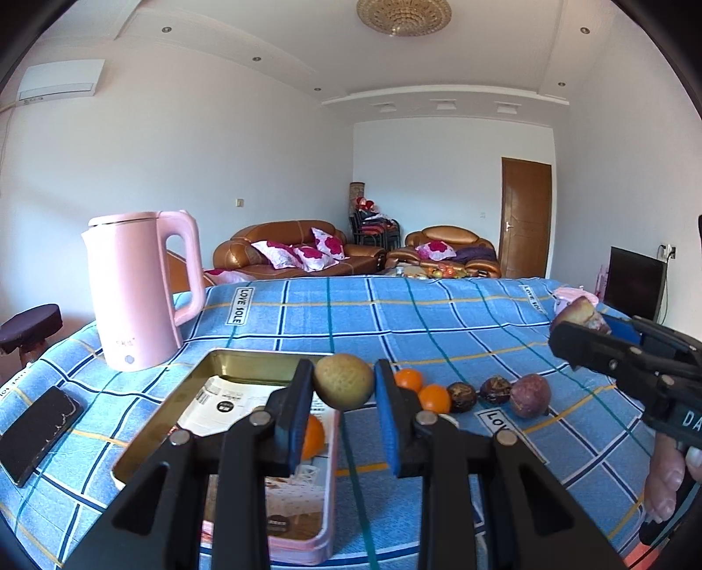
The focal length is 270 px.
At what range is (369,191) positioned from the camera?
444.0 cm

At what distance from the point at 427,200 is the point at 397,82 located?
1985mm

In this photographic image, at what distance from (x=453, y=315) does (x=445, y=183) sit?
412.5 cm

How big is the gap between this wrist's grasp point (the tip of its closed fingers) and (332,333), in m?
0.28

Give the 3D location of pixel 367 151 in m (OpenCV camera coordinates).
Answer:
(0.419, -2.639, 4.258)

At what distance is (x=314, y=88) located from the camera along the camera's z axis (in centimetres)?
290.6

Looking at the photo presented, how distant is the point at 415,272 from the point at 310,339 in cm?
202.8

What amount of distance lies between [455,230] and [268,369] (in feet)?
13.05

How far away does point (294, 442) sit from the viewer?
0.07 metres

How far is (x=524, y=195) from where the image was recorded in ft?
10.85

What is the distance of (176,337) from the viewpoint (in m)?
0.35

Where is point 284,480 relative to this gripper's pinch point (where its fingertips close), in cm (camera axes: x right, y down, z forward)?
(-4.5, 10.5, 3.8)

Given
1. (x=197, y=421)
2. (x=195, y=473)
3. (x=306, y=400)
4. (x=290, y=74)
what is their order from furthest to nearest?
(x=290, y=74) > (x=197, y=421) > (x=306, y=400) > (x=195, y=473)

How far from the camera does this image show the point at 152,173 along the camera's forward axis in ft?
5.42

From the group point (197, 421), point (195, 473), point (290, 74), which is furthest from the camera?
point (290, 74)

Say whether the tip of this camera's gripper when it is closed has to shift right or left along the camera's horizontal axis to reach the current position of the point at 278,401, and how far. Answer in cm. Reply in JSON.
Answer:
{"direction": "left", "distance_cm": 2.3}

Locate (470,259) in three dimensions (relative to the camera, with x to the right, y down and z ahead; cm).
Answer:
(169.6, -53.3, 326.2)

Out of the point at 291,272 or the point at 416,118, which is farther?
the point at 416,118

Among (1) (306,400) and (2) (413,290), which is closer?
(1) (306,400)

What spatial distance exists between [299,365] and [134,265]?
0.31 m

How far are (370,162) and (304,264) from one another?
286.7cm

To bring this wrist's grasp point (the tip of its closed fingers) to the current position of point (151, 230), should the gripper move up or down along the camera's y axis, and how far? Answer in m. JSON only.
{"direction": "up", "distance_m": 0.128}

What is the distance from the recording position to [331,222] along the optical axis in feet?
13.30

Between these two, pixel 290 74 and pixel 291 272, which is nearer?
pixel 291 272

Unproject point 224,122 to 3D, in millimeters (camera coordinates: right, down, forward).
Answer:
(-1224, -1830, 2124)

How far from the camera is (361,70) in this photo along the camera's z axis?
8.107 ft

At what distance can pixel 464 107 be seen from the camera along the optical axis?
298.8 cm
